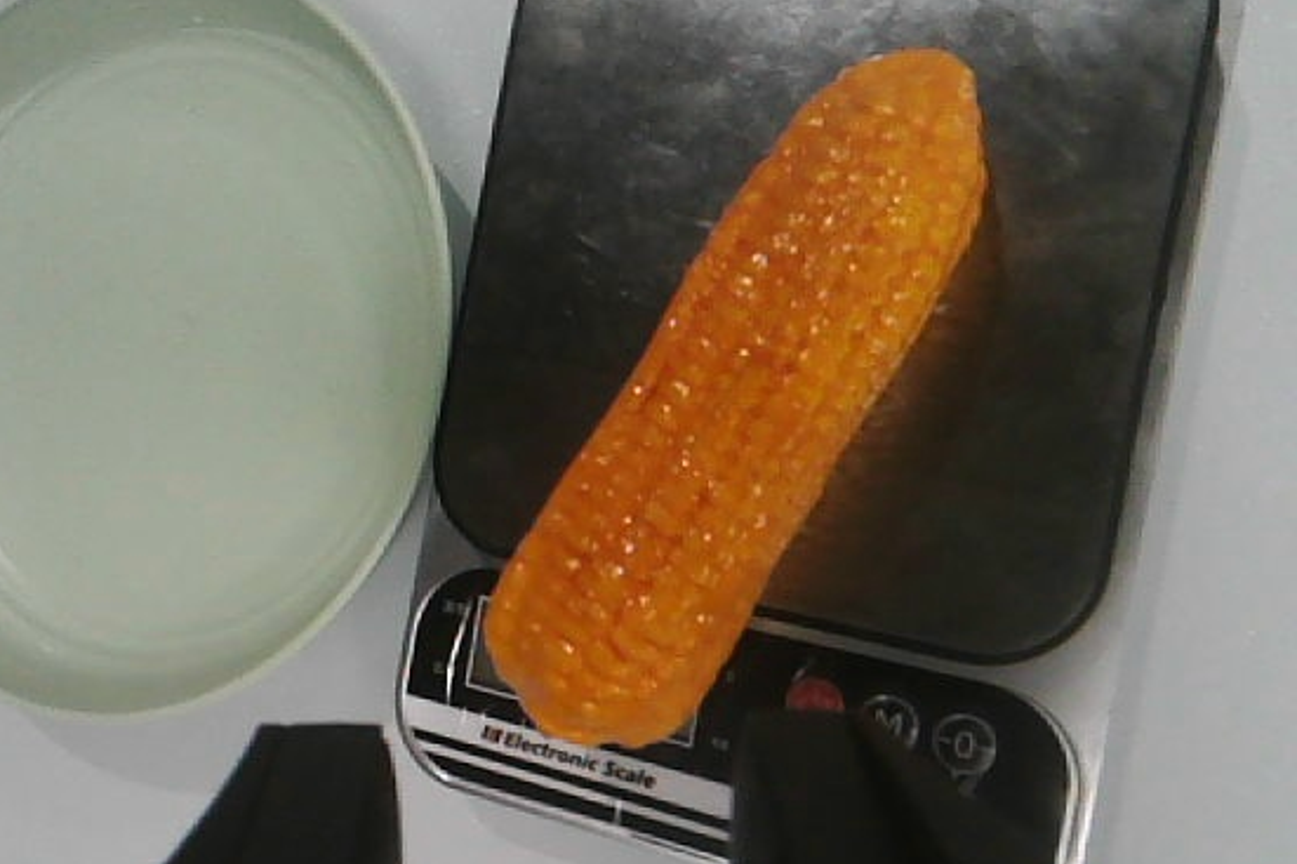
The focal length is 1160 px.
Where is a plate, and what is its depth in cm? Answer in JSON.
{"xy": [137, 342], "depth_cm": 32.3}
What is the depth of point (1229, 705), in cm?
23.6
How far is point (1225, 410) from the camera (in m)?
0.240
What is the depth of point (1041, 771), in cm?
22.5
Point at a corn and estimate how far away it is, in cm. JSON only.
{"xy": [624, 599], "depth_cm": 20.1}
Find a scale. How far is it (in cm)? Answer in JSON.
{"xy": [933, 606], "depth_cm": 22.1}
